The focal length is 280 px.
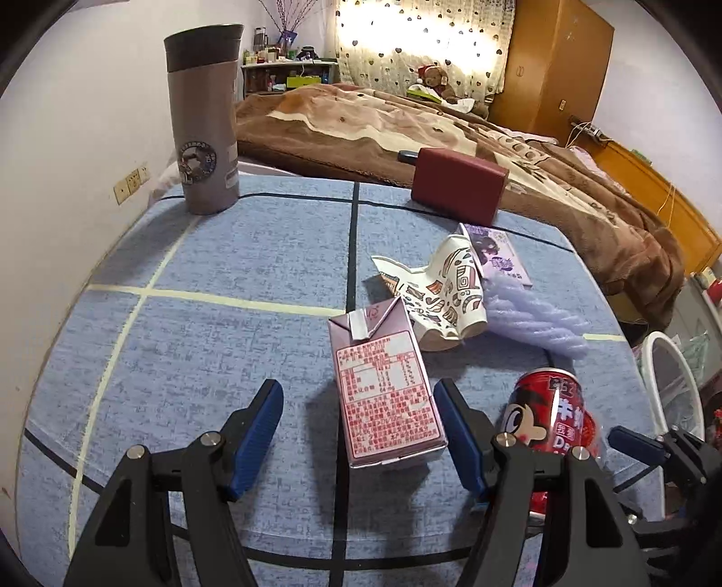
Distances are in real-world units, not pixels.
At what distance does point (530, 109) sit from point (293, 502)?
2313mm

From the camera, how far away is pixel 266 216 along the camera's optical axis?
9.91 inches

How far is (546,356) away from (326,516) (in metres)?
0.19

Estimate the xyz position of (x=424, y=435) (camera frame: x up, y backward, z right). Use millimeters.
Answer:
(-42, -87, 23)

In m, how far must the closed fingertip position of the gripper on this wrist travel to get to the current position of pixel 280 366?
0.05

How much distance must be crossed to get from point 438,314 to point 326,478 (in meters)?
0.12

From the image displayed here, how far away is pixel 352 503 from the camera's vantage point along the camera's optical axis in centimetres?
11.3

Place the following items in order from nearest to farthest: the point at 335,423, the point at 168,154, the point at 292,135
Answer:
the point at 335,423 < the point at 292,135 < the point at 168,154

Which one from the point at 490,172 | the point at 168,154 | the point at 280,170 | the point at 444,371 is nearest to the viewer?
the point at 444,371

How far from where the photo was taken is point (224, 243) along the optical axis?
0.723 feet

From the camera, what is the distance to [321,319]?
182 mm

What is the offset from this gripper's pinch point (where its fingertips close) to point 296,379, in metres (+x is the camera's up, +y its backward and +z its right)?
(-0.003, -0.022, -0.034)

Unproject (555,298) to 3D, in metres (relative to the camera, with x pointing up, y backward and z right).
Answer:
(0.014, -0.230, 0.202)

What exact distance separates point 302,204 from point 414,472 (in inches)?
10.17

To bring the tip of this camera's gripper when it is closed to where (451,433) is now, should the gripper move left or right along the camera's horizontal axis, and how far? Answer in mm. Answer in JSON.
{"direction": "right", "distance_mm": 34}

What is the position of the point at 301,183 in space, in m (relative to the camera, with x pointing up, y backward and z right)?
(0.152, -0.299, -0.066)

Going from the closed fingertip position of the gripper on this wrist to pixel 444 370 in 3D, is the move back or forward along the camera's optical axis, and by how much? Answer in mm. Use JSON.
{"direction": "forward", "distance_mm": 37}

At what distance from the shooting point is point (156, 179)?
94.9 centimetres

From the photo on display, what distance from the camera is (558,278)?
25.3 centimetres

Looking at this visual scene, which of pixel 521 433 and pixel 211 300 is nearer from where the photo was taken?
pixel 521 433

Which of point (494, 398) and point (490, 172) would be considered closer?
point (494, 398)

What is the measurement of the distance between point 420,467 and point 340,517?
0.05 meters

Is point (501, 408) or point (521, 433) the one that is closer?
point (521, 433)

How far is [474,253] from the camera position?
188mm

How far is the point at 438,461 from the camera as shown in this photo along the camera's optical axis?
13.1 cm

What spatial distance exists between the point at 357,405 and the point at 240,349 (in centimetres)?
9.6

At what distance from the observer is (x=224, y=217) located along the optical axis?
0.24 metres
